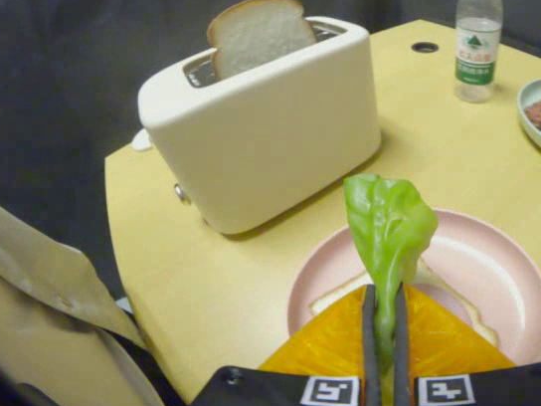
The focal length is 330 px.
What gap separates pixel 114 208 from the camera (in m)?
0.458

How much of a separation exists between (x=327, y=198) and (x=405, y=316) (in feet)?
0.824

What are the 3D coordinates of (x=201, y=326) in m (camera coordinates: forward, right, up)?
(0.299, -0.078, -0.138)

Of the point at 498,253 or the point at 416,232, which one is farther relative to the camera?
the point at 498,253

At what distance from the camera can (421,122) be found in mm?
386

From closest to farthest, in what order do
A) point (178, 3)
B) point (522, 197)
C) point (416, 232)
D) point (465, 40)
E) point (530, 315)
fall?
point (416, 232)
point (530, 315)
point (522, 197)
point (465, 40)
point (178, 3)

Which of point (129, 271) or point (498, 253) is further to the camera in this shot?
point (129, 271)

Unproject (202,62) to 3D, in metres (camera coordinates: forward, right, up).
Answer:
(0.298, -0.079, 0.154)

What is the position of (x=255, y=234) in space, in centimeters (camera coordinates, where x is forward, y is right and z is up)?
(35.2, -1.8, -3.8)

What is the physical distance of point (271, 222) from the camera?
14.01 inches

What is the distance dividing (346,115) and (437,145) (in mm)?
142

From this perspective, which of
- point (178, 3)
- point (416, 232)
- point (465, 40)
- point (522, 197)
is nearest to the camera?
point (416, 232)

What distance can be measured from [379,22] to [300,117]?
0.730 m

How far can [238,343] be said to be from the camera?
0.910 feet

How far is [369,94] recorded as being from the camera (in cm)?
28.9

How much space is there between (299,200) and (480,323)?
0.731 ft

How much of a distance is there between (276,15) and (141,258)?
1.097 feet

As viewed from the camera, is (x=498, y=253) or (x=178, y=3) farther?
(x=178, y=3)

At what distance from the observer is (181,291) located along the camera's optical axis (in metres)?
0.333

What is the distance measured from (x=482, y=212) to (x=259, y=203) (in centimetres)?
22.6

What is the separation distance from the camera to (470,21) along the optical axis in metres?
0.283

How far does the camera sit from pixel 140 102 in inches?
10.37

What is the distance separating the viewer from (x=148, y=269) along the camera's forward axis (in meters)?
0.366
